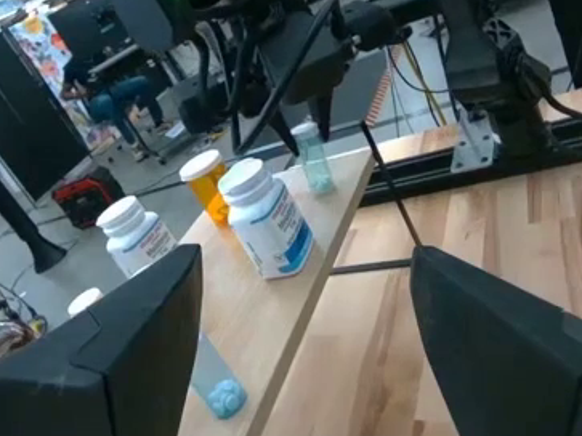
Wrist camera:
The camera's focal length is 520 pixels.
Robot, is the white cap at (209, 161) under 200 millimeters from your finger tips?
no
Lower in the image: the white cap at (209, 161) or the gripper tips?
In the image, the gripper tips appear lower than the white cap at (209, 161).
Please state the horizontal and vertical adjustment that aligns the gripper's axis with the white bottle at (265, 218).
Go 8 millimeters left and 98 millimeters down.
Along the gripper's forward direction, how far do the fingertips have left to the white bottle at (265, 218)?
Approximately 239 millimeters.
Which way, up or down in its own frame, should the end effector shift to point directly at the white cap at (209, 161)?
It's down in the gripper's frame.
